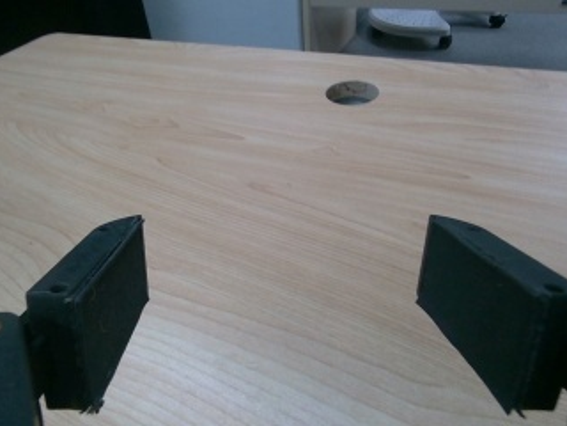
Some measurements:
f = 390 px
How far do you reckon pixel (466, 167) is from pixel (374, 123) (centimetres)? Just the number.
8.4
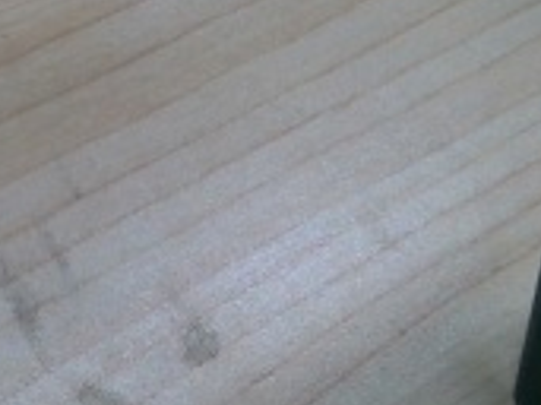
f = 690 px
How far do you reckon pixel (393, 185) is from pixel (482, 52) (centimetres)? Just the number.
3.7
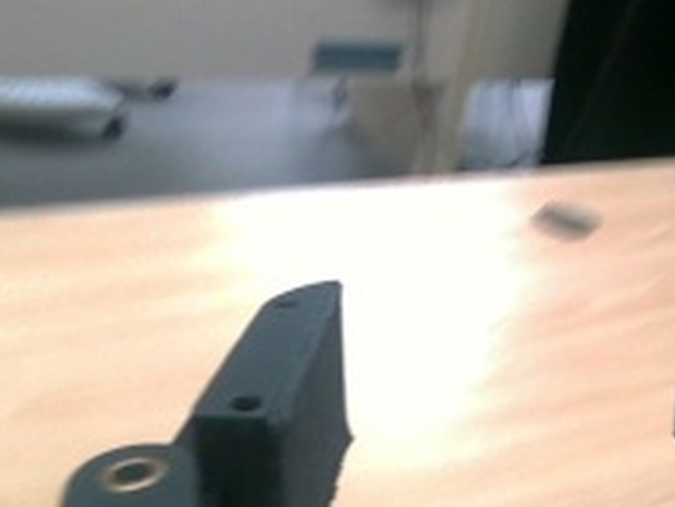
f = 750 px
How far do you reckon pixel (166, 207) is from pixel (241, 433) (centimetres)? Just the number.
45.4
